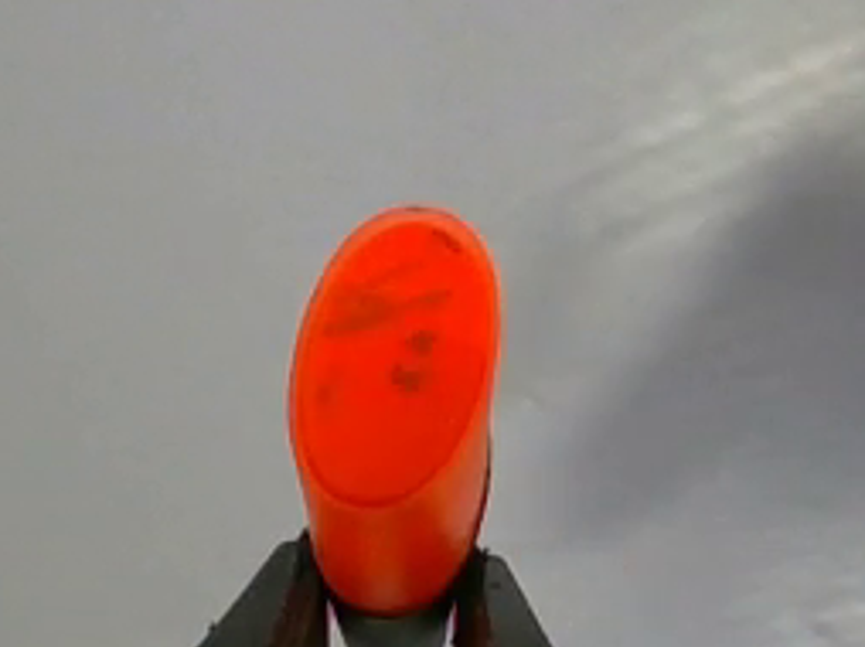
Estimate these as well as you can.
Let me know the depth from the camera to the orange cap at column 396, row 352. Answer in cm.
~10.5 centimetres
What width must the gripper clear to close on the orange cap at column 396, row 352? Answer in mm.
~16 millimetres
